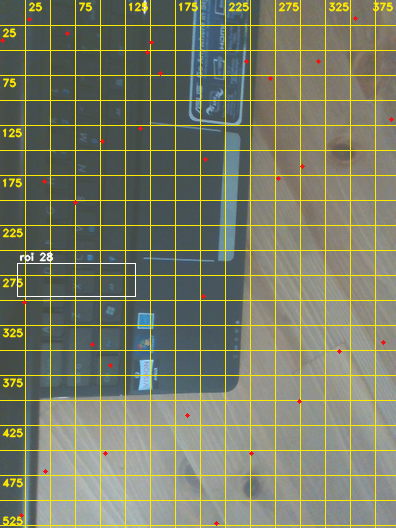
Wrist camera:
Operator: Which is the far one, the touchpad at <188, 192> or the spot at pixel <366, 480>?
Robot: I think the spot at pixel <366, 480>.
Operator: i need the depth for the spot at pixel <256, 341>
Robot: About 0.351 meters.
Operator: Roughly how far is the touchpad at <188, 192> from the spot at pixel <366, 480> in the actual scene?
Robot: About 0.252 meters, straight-line.
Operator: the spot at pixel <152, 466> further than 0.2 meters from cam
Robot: Yes.
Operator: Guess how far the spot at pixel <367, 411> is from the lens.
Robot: It's 0.371 meters away.
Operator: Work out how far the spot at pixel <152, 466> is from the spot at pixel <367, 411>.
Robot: About 0.162 meters apart.
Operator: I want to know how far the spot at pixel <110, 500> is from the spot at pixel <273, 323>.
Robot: It's about 0.162 meters.
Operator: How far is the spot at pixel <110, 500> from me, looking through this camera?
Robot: Around 0.337 meters.
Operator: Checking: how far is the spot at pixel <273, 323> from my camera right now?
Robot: Somewhere near 0.353 meters.
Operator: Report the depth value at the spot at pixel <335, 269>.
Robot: It's roughly 0.360 meters from the lens.
